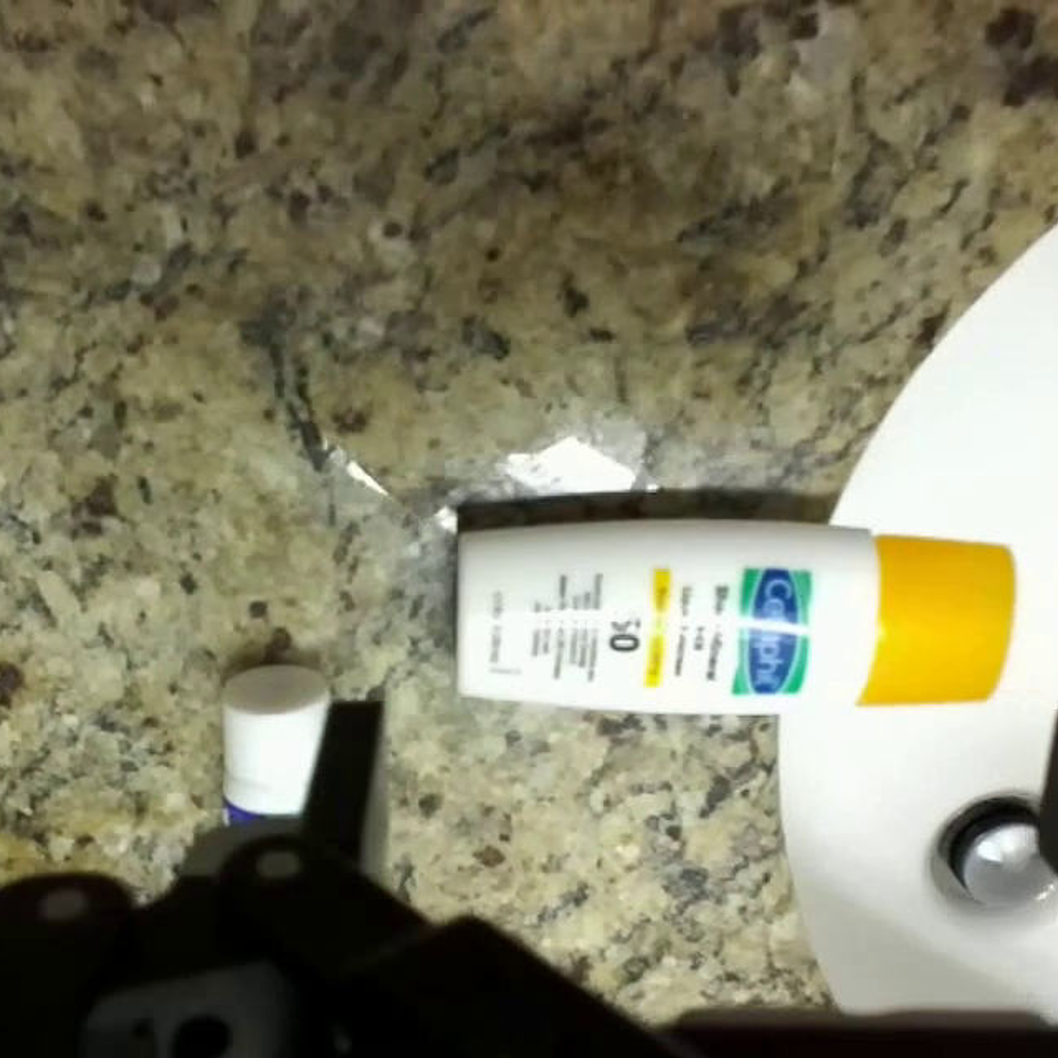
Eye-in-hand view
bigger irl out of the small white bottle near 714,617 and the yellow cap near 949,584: the small white bottle
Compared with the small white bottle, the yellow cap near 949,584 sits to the right in the photo.
